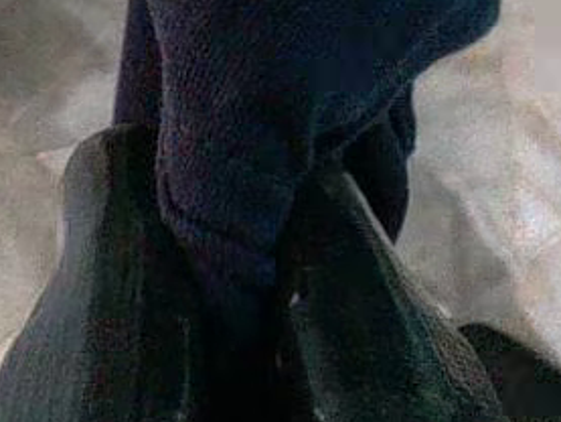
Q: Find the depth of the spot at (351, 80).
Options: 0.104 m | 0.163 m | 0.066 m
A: 0.066 m
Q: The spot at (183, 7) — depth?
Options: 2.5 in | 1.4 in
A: 2.5 in
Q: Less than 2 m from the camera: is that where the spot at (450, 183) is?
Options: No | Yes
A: Yes
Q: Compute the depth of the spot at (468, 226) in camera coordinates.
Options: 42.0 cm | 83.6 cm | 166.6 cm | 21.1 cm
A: 83.6 cm
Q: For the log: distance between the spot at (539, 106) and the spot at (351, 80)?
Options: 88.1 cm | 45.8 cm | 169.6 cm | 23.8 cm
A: 88.1 cm
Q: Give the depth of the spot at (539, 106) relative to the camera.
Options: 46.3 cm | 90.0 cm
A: 90.0 cm
